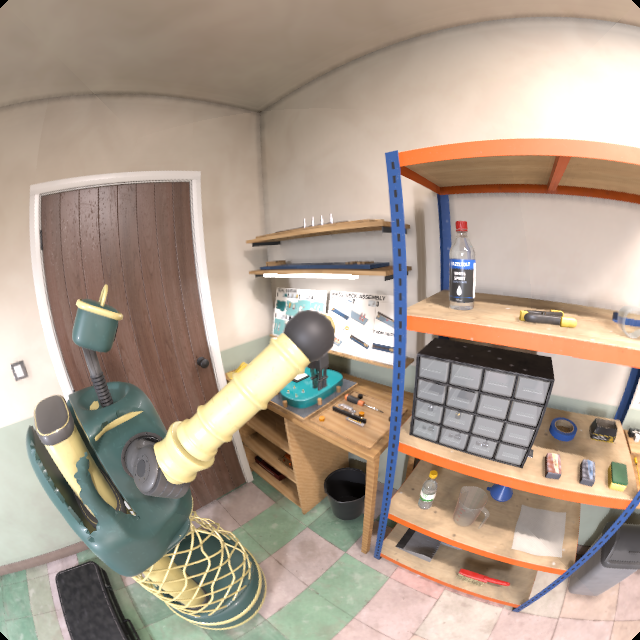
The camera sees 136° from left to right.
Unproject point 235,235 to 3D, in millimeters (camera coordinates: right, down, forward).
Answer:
(-518, -518, 1543)

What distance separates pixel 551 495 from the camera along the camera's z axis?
43.9 centimetres

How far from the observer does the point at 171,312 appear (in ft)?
4.004

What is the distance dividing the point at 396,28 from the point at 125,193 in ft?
4.793

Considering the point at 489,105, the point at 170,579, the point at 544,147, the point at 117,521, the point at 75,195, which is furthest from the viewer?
the point at 75,195

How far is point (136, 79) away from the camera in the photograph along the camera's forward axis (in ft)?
2.421

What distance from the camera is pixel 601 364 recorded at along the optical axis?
0.599m

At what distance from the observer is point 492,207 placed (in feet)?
2.615

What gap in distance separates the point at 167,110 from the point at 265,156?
725mm

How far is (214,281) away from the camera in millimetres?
1487

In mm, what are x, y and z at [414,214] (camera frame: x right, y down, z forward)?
(396, -442, 1024)

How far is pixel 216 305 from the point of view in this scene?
4.980ft

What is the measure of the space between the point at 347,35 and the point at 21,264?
5.966 feet

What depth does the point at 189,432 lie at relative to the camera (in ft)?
1.641

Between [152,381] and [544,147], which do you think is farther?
[152,381]

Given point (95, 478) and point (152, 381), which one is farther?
point (152, 381)

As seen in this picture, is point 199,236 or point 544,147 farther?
point 199,236

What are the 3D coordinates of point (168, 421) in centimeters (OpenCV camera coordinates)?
(-83.0, 55.6, 124.4)

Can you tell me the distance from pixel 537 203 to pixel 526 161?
312 millimetres

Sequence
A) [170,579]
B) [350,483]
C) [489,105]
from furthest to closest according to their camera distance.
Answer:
[350,483] > [489,105] > [170,579]

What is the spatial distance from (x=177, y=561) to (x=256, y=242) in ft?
5.951

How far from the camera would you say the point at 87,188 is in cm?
79.2

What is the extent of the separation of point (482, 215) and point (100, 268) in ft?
5.290
